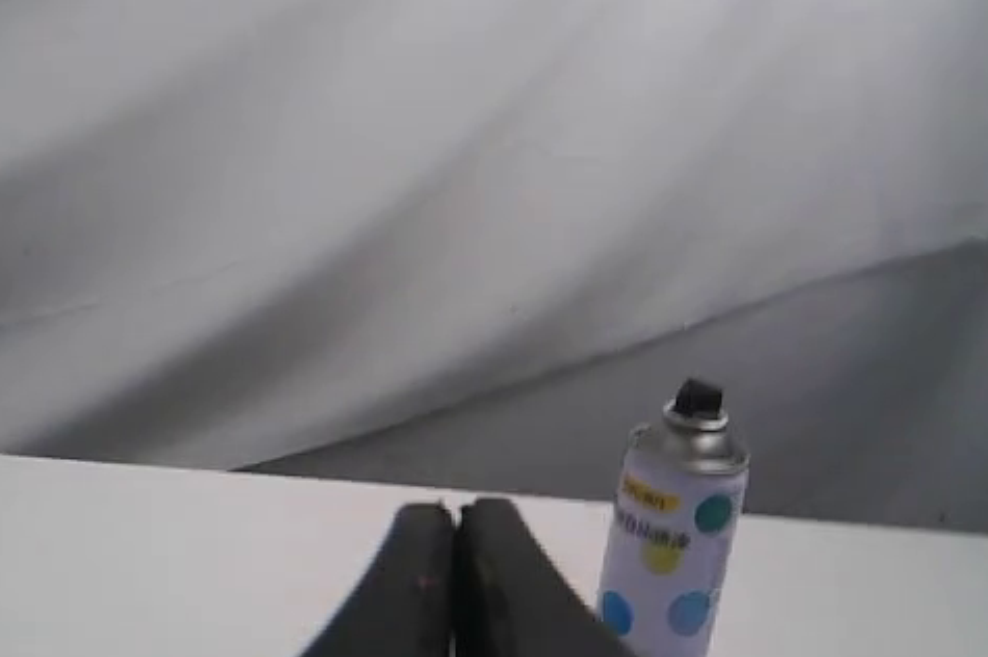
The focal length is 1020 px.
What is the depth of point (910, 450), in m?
1.076
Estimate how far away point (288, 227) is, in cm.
92.1
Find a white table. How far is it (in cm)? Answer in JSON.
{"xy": [38, 599], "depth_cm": 54.2}
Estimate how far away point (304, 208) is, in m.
0.919
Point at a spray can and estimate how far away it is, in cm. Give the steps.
Position in the image: (679, 556)
Endpoints: (610, 520), (730, 548)
Size in the image = √((730 − 610)² + (548 − 520)²) = 123 px
Real size ≈ 5.8 cm
Distance from the camera = focal length × real size ÷ size in the image = 1020 × 5.8 ÷ 123 = 48.1 cm
